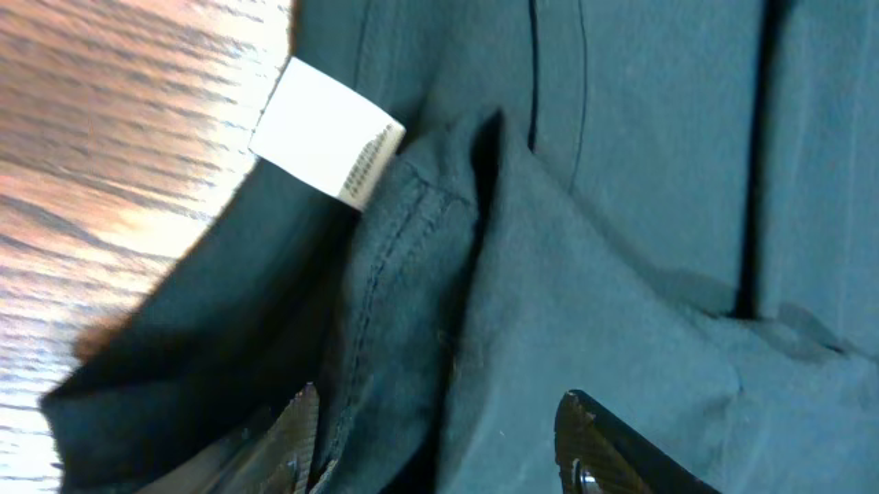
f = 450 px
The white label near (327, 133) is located 7.7 cm from the end effector's fingertips.
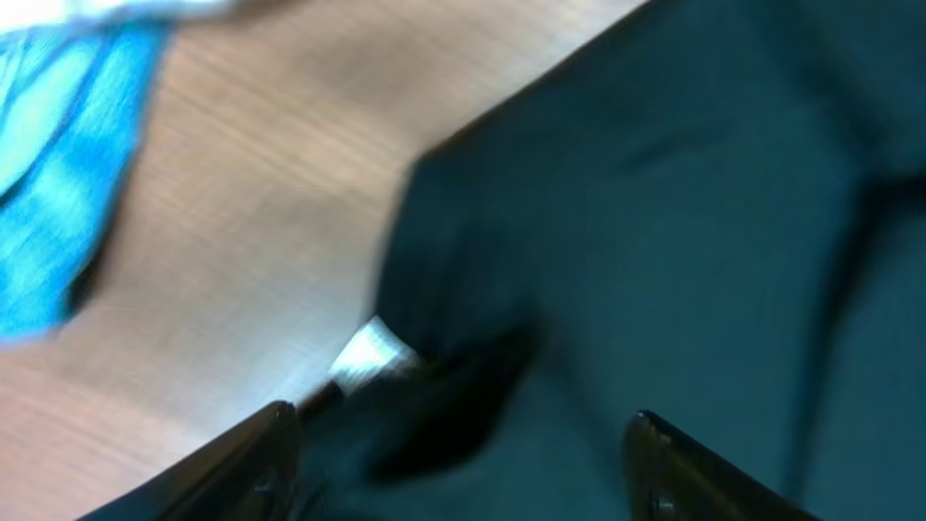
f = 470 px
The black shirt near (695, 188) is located 15.8 cm from the end effector's fingertips.
